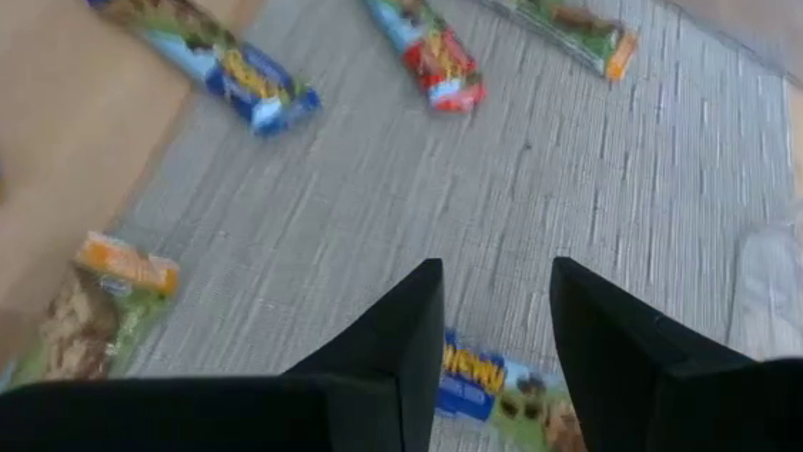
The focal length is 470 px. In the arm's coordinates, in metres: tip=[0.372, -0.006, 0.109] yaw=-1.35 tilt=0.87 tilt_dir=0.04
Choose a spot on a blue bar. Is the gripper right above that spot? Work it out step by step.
Blue bar: pixel (481, 368)
Where the gripper would land: (422, 357)
Gap right in the picture ≈ 0.024 m
Gap up in the picture ≈ -0.006 m
Picture right, in the arm's axes = (cos(yaw), sin(yaw)) = (cos(-1.35), sin(-1.35)) = (0.219, -0.976)
Picture up, in the arm's axes = (-sin(yaw), cos(yaw)) = (0.976, 0.219)
Move = gap right * picture right + gap up * picture up = 0.024 * (0.219, -0.976) + (-0.006) * (0.976, 0.219) = (-0.001, -0.025) m
New position = tip + move = (0.372, -0.006) + (-0.001, -0.025) = (0.371, -0.031) m
Distance to move = sqrt((-0.001)^2 + (-0.025)^2) = 0.025 m
Lined up (within 0.02 m)? 0.025 >= 0.02, so no
